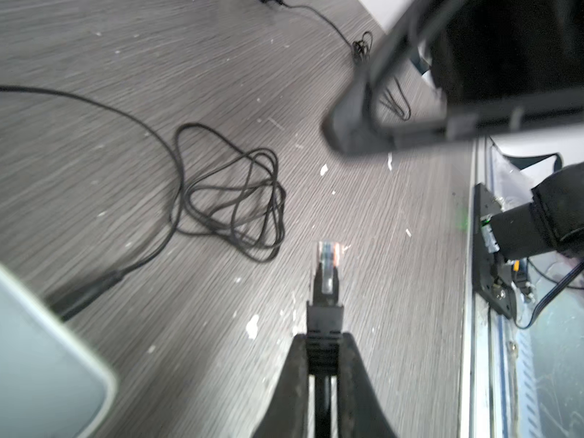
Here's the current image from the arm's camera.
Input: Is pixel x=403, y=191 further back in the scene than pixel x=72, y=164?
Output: Yes.
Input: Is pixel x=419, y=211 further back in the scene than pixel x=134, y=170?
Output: Yes.
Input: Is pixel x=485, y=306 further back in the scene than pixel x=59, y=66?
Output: Yes.
